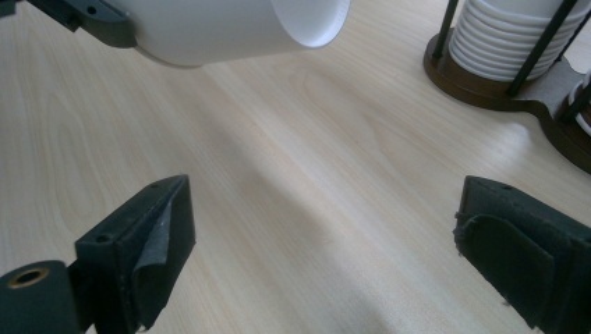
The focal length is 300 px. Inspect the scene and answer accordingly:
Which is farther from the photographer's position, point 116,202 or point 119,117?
point 119,117

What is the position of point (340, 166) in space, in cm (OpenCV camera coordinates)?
(3.0, 0.0, 20.2)

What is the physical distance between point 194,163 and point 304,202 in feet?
0.270

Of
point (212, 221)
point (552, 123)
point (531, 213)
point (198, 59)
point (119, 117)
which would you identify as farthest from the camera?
point (119, 117)

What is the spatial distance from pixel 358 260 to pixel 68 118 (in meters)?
0.248

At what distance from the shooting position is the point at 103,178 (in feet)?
0.671

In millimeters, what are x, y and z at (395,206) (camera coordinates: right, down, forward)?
(60, 24, 182)

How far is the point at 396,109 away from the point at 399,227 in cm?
10.0

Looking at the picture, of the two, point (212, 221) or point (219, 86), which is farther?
point (219, 86)

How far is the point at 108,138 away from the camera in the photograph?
0.228 meters

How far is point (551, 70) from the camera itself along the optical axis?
233 millimetres

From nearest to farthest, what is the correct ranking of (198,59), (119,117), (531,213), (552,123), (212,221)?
(531,213) → (198,59) → (212,221) → (552,123) → (119,117)

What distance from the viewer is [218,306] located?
0.499 ft

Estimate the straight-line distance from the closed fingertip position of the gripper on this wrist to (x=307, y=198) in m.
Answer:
0.077

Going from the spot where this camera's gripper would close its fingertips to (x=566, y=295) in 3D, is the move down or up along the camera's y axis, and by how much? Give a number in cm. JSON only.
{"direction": "down", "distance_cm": 1.8}

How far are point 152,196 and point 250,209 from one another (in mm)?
118

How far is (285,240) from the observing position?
17.2 centimetres

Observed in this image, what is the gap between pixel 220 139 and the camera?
221mm

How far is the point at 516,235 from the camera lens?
2.59 inches

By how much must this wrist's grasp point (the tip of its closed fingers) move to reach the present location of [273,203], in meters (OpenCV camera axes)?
(-0.022, 0.016, 0.075)

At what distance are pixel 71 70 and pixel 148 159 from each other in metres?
0.155

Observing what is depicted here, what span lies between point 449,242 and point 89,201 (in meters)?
0.220

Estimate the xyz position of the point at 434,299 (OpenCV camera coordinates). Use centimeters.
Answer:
(6.9, 6.6, 14.9)

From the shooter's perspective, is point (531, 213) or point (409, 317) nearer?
point (531, 213)

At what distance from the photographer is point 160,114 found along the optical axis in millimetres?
241

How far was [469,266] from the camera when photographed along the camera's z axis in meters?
0.158

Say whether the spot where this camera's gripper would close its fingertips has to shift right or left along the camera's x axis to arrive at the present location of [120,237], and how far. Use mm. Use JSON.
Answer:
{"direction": "left", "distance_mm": 40}
